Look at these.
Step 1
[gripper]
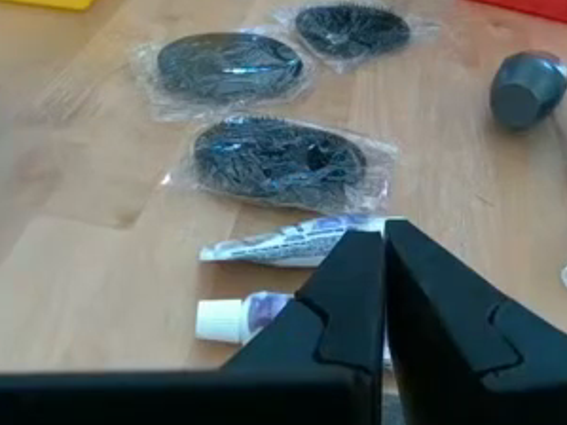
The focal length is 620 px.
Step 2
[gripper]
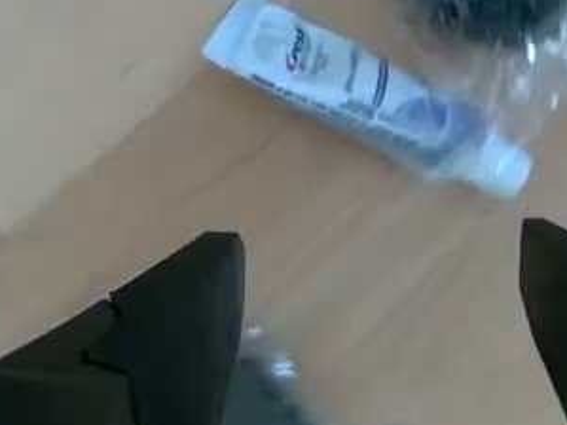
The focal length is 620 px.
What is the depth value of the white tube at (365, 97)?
Approx. 16cm.
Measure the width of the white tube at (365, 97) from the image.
Approx. 2cm.
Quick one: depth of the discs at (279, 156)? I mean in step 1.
Approx. 35cm.
